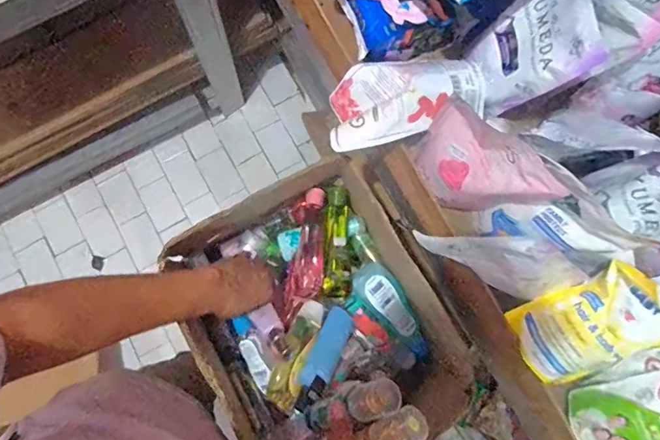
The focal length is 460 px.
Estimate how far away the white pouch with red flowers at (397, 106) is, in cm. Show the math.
Edges: (332, 111), (484, 80)
True size ≈ 19.1 cm
Apparent size = √((484 − 332)² + (111 − 80)²) = 155 px
Depth = focal length × true size / apparent size = 460 × 19.1 / 155 = 56.7 cm
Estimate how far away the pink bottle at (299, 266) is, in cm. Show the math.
Edges: (321, 188), (286, 328)
True size ≈ 21.6 cm
Apparent size = √((321 − 286)² + (328 − 188)²) = 144 px
Depth = focal length × true size / apparent size = 460 × 21.6 / 144 = 69.0 cm
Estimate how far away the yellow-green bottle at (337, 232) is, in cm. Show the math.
Edges: (340, 181), (336, 298)
True size ≈ 17.9 cm
Apparent size = √((340 − 336)² + (298 − 181)²) = 117 px
Depth = focal length × true size / apparent size = 460 × 17.9 / 117 = 70.4 cm
